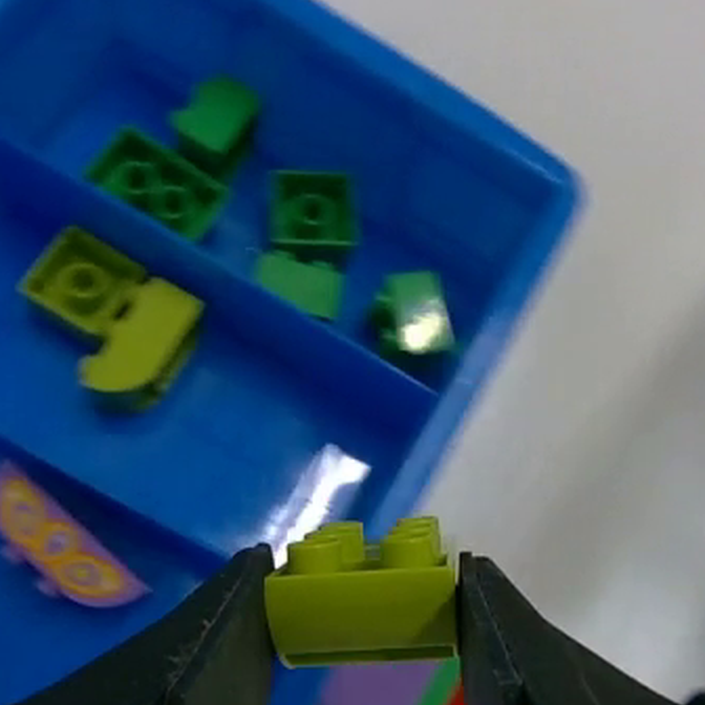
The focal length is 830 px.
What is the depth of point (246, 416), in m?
0.321
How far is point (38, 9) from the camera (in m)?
0.269
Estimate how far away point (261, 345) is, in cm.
31.1
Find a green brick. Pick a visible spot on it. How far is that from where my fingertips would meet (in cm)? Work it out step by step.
Where the fingertips would meet: at (367, 571), depth ≈ 14.9 cm
Green brick: at (347, 603), depth ≈ 13.5 cm
Forward = object depth − fingertip depth = 13.5 − 14.9 = -1.4 cm
Right of the fingertips ≈ -0.3 cm
Down from the fingertips ≈ 0.4 cm
Distance = √(forward² + right² + down²) = √((-1.4)² + (-0.3)² + 0.4²) = 1.5 cm
